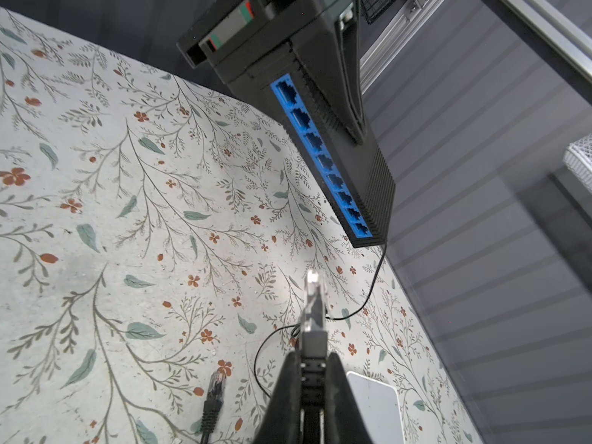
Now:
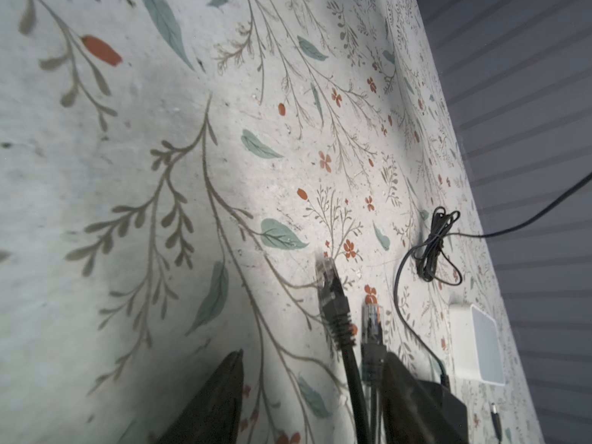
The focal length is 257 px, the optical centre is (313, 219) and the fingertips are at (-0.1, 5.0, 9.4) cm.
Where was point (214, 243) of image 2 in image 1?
[91, 339]
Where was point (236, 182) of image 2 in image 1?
[114, 305]
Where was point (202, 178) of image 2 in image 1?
[91, 306]
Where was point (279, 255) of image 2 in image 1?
[138, 343]
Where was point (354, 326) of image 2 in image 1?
[199, 389]
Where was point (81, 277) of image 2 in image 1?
[12, 359]
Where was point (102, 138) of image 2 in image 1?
[39, 296]
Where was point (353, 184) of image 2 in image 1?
[220, 291]
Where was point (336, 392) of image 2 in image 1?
[171, 435]
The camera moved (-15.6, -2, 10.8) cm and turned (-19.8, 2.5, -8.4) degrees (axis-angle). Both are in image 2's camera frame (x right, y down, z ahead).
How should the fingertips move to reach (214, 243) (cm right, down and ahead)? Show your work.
In image 1: (91, 339)
Lens distortion: small
With the camera's turn undone = (91, 339) rotated by (19.8, -2.5, 8.4) degrees = (80, 213)
Shift in x = 80 − 214 = -134 px
Pixels from centre = 80 − 313 = -233 px
Depth = (focal length × move right − pixels from centre × move ahead) ÷ shift = (257 × (-15.6) − (-233) × 10.8) ÷ (-134) = (-4009.2 − (-2516.4)) ÷ (-134) = -1492.8 ÷ (-134) = 11.1 cm
Right of the camera = (x − centre x) × depth ÷ focal length = (214 − 313) × 11.1 ÷ 257 = -4.3 cm
Down from the camera = (y − centre y) × depth ÷ focal length = (243 − 219) × 11.1 ÷ 257 = 1.0 cm
From the fingertips = (right, down, depth) − fingertips = (-4.3, 1.0, 11.1) − (-0.1, 5.0, 9.4) = (-4.2, -4.0, 1.7) cm
Between the fingers? no
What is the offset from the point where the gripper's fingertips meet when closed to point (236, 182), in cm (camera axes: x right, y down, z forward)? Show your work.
In image 1: (114, 305)
Lens distortion: small
With the camera's turn undone = (114, 305) rotated by (19.8, -2.5, 8.4) degrees = (99, 184)
Shift in x = 99 − 236 = -137 px
Pixels from centre = 99 − 313 = -214 px
Depth = (focal length × move right − pixels from centre × move ahead) ÷ shift = (257 × (-15.6) − (-214) × 10.8) ÷ (-137) = (-4009.2 − (-2311.2)) ÷ (-137) = -1698 ÷ (-137) = 12.4 cm
Right of the camera = (x − centre x) × depth ÷ focal length = (236 − 313) × 12.4 ÷ 257 = -3.7 cm
Down from the camera = (y − centre y) × depth ÷ focal length = (182 − 219) × 12.4 ÷ 257 = -1.8 cm
From the fingertips = (right, down, depth) − fingertips = (-3.7, -1.8, 12.4) − (-0.1, 5.0, 9.4) = (-3.6, -6.8, 3.0) cm
Between the fingers? no
